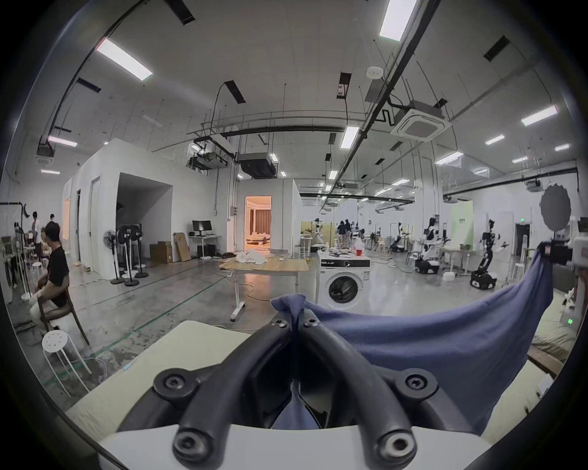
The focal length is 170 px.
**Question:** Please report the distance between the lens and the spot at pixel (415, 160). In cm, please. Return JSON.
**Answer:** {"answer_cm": 591}

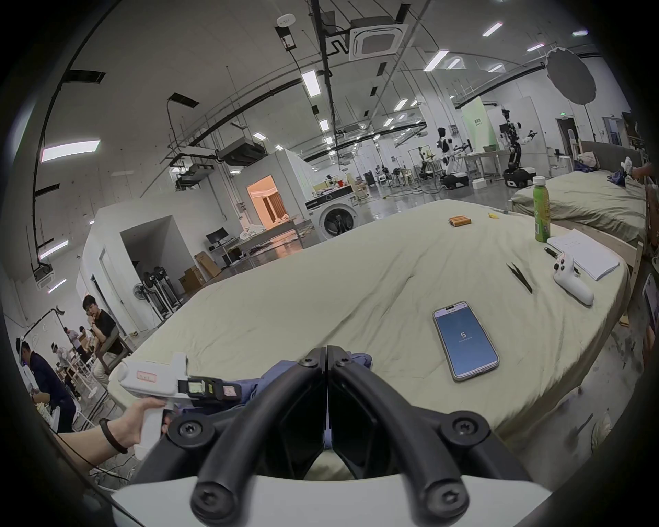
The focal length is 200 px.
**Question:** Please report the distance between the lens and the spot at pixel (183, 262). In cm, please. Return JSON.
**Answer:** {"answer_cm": 501}

